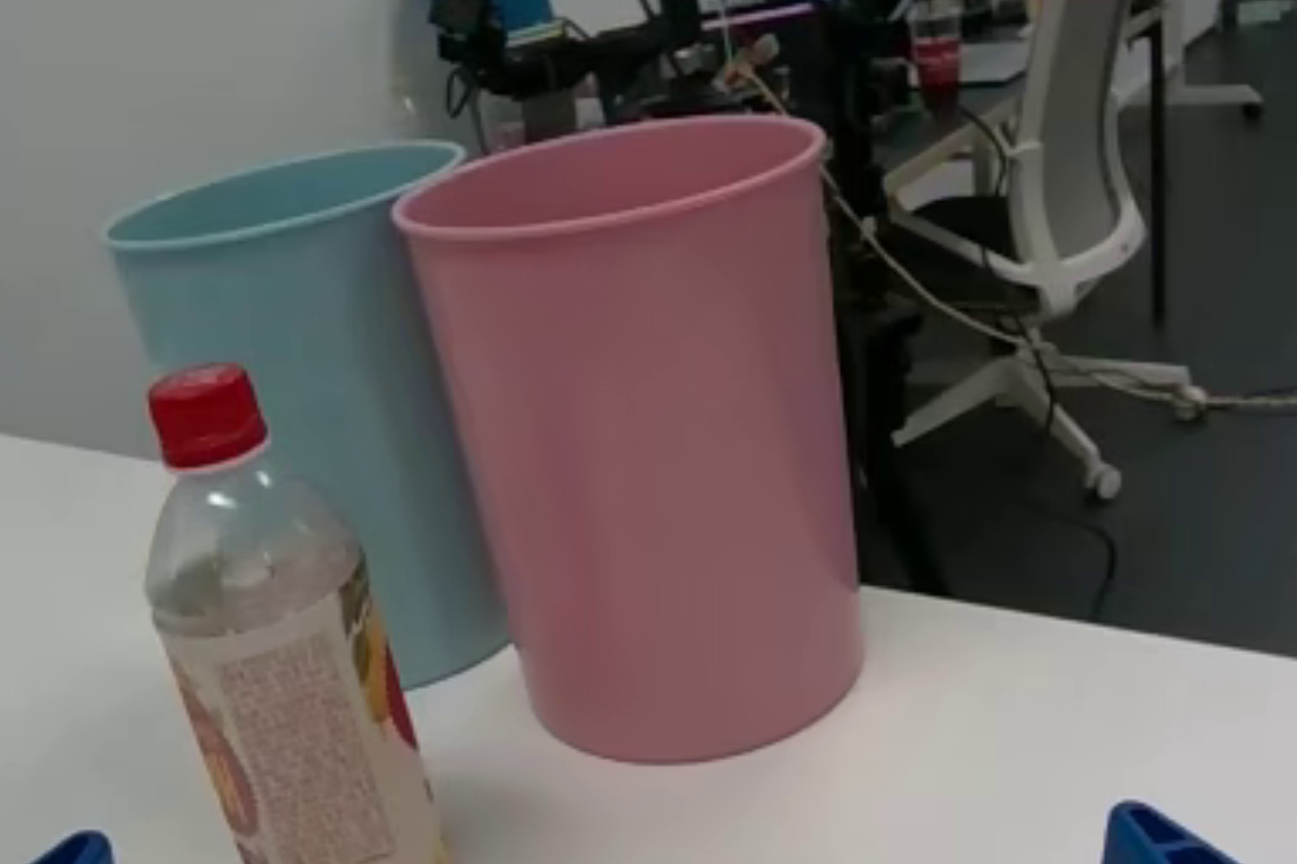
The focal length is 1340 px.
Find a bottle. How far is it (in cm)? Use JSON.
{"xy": [296, 692], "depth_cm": 40.4}
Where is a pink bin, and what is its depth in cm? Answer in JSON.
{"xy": [638, 428], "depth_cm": 46.4}
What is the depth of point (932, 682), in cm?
54.9
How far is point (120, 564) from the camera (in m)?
0.802
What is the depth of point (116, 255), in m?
0.549
